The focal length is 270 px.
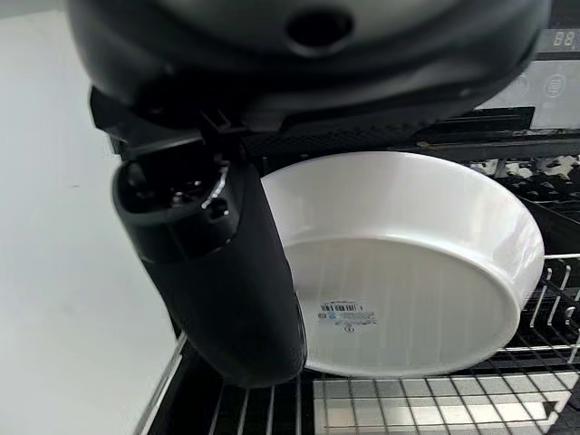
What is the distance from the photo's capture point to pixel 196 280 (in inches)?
2.37

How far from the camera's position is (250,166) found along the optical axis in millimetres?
64

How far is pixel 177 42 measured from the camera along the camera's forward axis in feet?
0.13

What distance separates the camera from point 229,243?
0.06m

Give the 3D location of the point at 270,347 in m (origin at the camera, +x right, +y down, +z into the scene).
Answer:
(-0.005, 0.035, 0.077)

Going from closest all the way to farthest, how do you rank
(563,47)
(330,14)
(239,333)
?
1. (330,14)
2. (239,333)
3. (563,47)

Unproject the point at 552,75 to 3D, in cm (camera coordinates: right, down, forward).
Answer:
(17.1, -9.7, 17.4)

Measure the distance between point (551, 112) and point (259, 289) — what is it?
9.40 inches

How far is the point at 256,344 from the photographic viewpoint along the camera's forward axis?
0.07 metres

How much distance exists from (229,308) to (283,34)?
5.6 centimetres

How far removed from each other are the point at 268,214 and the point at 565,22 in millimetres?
233

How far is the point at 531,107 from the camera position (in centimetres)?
18.3

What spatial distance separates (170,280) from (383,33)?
6.0cm

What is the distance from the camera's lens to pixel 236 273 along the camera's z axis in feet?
0.20

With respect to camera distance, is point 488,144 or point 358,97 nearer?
point 358,97

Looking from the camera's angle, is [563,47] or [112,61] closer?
[112,61]

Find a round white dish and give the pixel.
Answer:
[408, 282]

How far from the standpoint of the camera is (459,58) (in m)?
0.04
